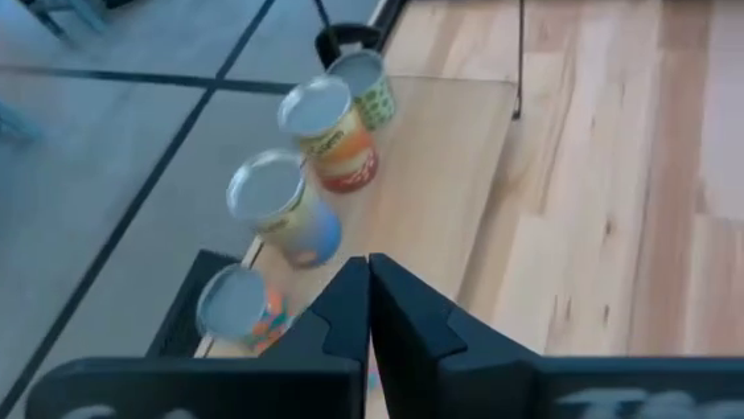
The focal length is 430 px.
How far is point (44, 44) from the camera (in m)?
3.015
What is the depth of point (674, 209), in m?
0.355
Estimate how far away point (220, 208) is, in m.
1.614
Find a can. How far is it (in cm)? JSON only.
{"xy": [319, 119], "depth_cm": 35.5}
